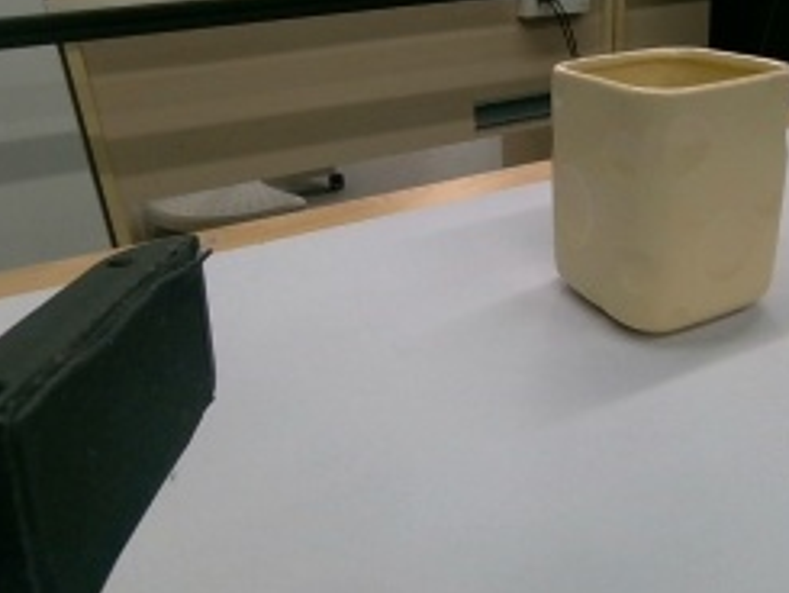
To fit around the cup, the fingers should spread 4 inches.
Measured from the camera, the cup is 10 inches away.
